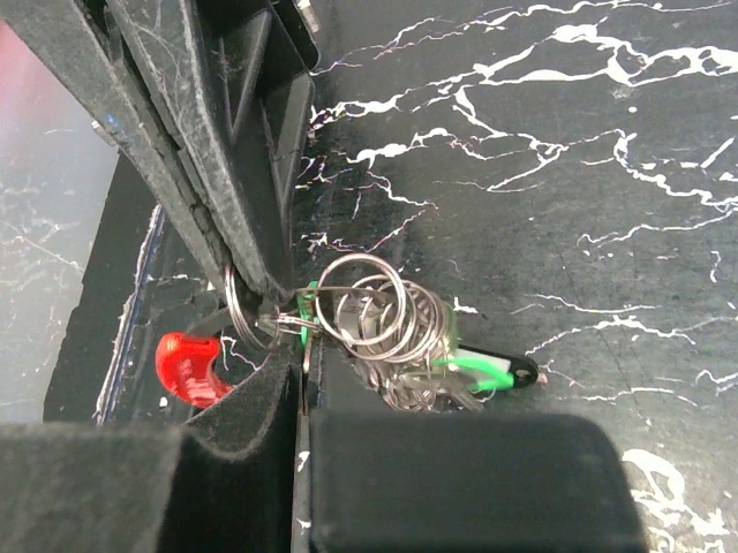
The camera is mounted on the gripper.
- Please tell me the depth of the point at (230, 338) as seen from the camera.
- 10.8 inches.
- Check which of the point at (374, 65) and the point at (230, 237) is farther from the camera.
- The point at (374, 65).
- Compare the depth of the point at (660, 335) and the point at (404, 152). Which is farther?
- The point at (404, 152).
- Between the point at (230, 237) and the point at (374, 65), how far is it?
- 9.6 inches.
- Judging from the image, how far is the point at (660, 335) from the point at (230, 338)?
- 8.1 inches.
